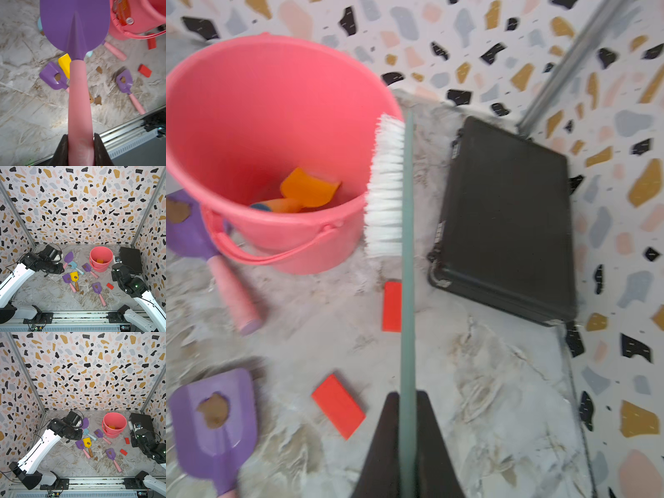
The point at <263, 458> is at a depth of 287 mm.
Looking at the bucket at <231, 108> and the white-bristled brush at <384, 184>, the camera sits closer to the white-bristled brush.
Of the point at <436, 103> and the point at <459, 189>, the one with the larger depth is the point at <436, 103>.
